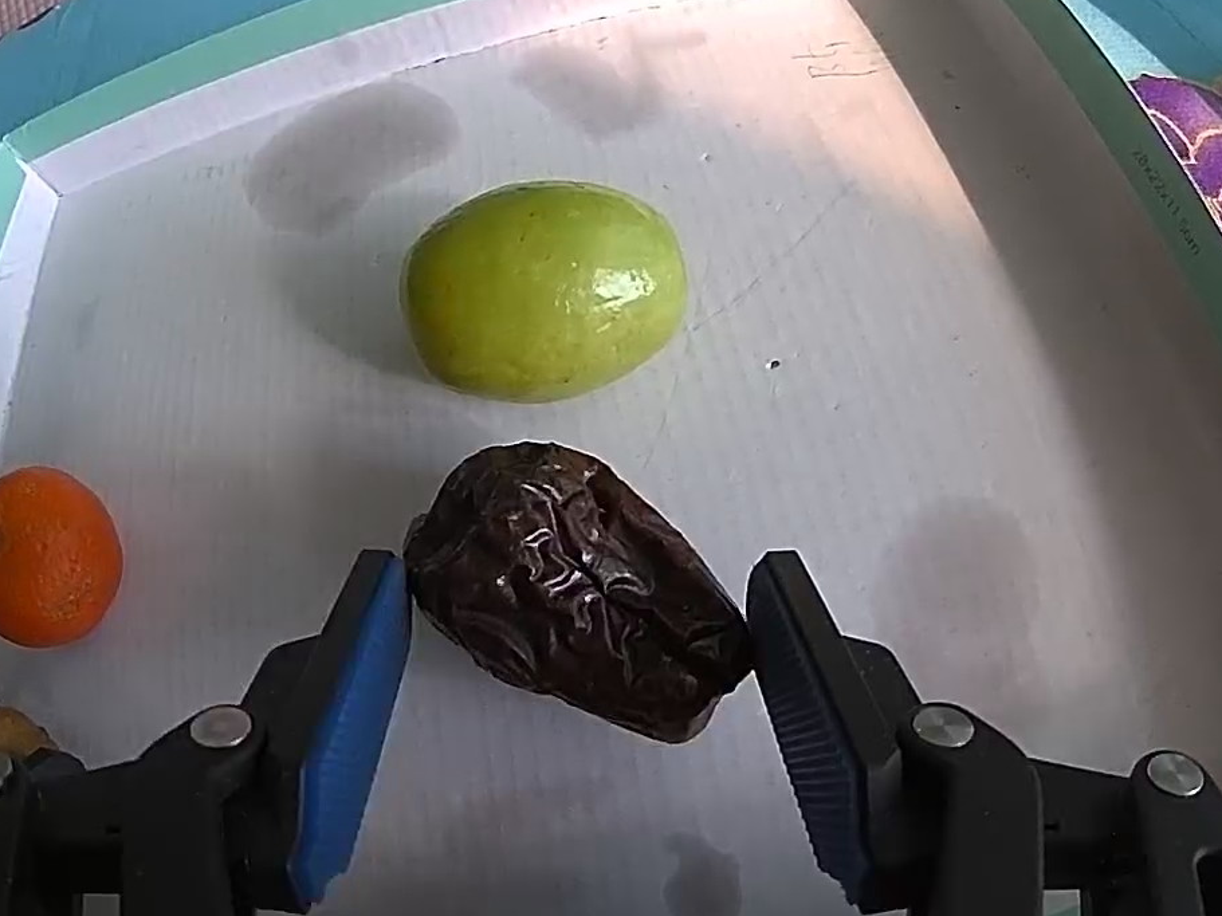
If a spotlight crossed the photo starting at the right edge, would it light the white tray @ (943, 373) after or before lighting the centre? before
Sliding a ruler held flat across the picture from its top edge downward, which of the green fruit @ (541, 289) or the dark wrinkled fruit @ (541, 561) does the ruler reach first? the green fruit
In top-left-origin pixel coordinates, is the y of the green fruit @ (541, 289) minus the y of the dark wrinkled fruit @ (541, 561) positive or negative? negative
